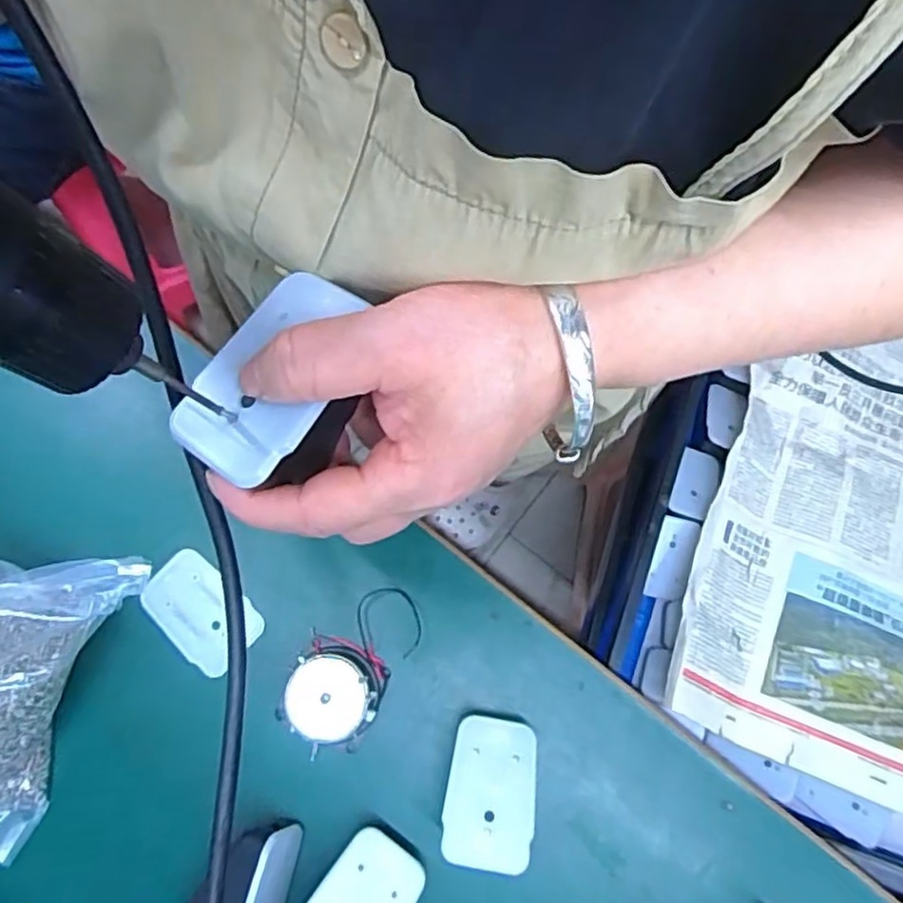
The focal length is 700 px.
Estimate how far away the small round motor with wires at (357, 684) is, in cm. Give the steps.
Edges: (408, 594), (310, 758)
Real span ≈ 10.6 cm
Span in the image = √((408 − 310)² + (758 − 594)²) = 191 px
Depth = focal length × real span ÷ span in the image = 700 × 10.6 ÷ 191 = 38.8 cm
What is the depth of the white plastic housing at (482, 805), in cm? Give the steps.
Edges: (508, 719), (479, 871)
Real span ≈ 8.2 cm
Span in the image = √((508 − 479)² + (871 − 719)²) = 155 px
Depth = focal length × real span ÷ span in the image = 700 × 8.2 ÷ 155 = 37.0 cm
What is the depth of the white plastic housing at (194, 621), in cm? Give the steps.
Edges: (163, 565), (250, 646)
Real span ≈ 6.9 cm
Span in the image = √((250 − 163)² + (646 − 565)²) = 119 px
Depth = focal length × real span ÷ span in the image = 700 × 6.9 ÷ 119 = 40.6 cm
